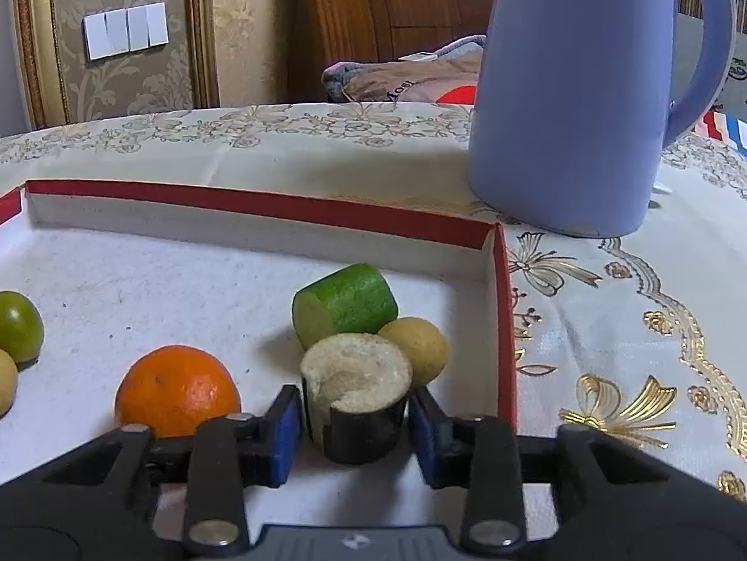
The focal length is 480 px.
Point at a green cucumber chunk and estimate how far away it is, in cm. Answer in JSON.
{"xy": [346, 300], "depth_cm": 17.9}
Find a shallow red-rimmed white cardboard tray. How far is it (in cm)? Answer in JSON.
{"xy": [266, 207], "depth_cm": 25.1}
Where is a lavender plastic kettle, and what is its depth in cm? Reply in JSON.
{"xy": [580, 66], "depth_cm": 24.8}
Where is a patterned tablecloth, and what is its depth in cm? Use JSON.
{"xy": [656, 322], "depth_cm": 21.6}
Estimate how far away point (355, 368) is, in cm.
14.7
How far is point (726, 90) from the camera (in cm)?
229.5
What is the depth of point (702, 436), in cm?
15.5
